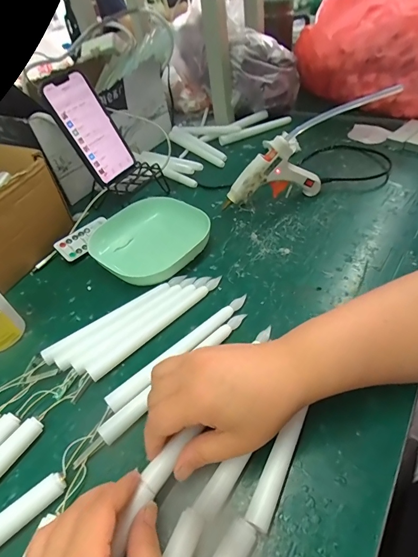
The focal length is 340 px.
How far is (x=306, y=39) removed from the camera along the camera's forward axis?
0.65m

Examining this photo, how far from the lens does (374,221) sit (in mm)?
451

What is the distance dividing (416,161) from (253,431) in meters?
0.51

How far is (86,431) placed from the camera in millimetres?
306

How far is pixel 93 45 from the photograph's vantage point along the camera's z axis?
69.7cm

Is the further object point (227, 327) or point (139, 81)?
point (139, 81)

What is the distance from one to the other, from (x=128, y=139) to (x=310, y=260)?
0.43 m

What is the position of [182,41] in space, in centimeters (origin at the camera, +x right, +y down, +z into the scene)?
(-5.1, -45.6, 66.2)

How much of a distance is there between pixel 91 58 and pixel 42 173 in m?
0.41

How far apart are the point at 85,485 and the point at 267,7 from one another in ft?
3.25

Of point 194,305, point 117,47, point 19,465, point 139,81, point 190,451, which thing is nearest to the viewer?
point 190,451

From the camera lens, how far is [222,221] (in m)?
0.49

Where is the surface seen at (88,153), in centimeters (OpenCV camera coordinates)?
(-17.3, -17.9, 49.3)

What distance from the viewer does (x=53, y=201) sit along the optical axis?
1.545ft

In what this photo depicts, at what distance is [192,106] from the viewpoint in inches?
28.71

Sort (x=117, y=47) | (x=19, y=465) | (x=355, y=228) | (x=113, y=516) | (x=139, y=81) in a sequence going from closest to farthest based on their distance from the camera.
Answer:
(x=113, y=516) < (x=19, y=465) < (x=355, y=228) < (x=139, y=81) < (x=117, y=47)

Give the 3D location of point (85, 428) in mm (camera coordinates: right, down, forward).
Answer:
(-110, 135, 308)

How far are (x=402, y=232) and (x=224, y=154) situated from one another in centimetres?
32.3

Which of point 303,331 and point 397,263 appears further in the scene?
point 397,263

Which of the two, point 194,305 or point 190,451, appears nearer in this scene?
point 190,451

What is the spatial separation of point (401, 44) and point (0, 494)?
802mm

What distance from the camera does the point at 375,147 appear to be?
566 millimetres

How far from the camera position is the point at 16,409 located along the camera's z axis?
12.75 inches
